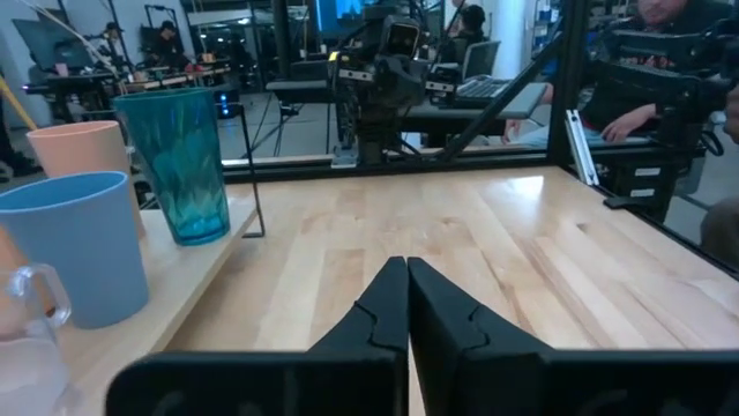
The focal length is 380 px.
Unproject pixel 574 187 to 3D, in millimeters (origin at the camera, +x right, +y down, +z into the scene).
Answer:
(331, -39, 609)

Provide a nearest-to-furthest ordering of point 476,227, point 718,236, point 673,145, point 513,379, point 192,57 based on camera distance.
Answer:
1. point 513,379
2. point 476,227
3. point 673,145
4. point 718,236
5. point 192,57

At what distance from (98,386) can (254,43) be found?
4.730 meters

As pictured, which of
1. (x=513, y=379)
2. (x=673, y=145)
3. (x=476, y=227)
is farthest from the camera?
(x=673, y=145)

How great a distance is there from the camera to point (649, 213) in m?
0.513

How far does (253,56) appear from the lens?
4.356 m

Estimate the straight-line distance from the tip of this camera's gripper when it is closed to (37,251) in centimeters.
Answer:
27.1

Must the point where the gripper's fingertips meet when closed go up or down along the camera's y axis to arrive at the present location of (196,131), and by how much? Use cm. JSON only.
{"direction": "up", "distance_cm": 9.8}

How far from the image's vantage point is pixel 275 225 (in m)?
0.549

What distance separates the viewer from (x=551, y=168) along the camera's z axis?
0.706m

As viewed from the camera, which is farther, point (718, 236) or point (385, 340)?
point (718, 236)

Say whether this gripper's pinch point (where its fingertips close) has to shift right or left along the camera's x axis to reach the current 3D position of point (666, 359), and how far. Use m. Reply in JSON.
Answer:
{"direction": "right", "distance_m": 0.018}

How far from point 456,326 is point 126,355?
11.15 inches

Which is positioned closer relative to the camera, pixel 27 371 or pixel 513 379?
pixel 513 379

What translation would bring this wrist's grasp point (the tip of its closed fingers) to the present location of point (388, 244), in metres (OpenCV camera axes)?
(0.010, 0.022, 0.367)

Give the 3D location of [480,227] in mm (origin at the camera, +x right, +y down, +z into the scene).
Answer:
(146, 21, 505)

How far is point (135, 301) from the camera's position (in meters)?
0.304

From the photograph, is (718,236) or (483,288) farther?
(718,236)

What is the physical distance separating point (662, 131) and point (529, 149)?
0.817ft

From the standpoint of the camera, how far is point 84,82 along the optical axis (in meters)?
3.541

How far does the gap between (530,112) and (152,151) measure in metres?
0.773

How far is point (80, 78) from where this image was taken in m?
3.513

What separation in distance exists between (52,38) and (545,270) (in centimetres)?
471.6

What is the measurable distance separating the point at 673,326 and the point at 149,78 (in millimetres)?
4767

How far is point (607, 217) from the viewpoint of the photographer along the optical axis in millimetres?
506

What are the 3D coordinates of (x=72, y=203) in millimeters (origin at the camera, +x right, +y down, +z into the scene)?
(-196, -5, 241)

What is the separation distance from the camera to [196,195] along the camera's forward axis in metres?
0.389
